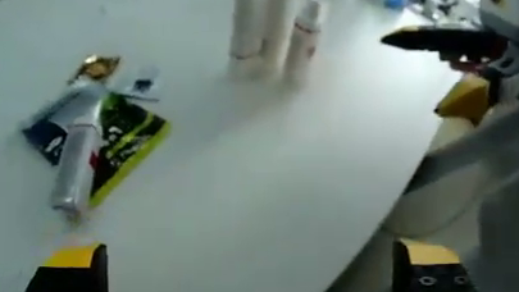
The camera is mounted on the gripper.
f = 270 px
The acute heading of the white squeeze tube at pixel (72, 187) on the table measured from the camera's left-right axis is 79 degrees.
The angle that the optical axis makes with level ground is 48 degrees.
